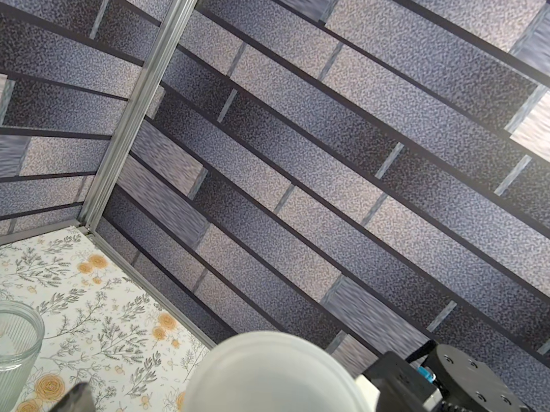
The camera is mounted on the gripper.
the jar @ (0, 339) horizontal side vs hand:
Left.
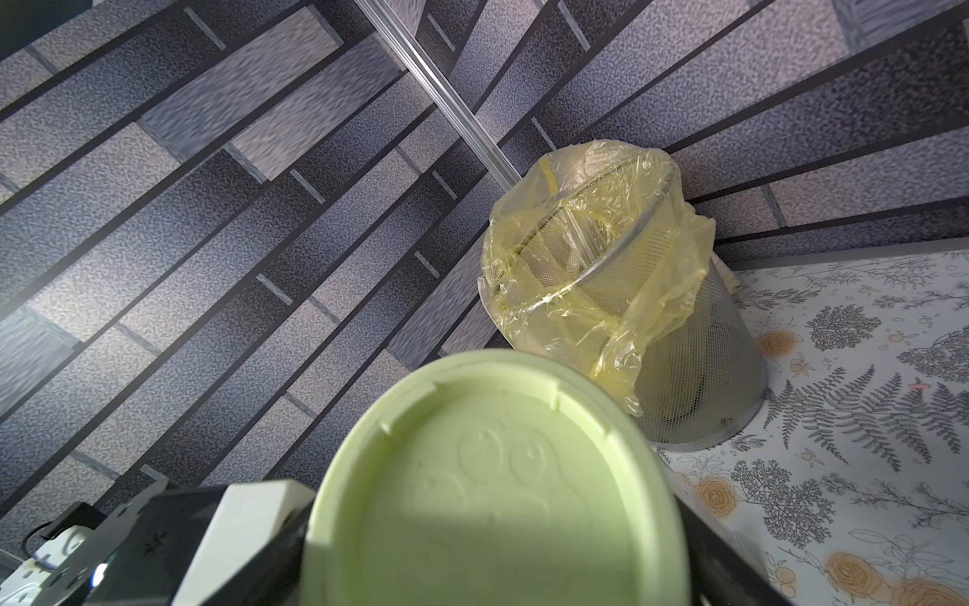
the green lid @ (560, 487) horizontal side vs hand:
Right.
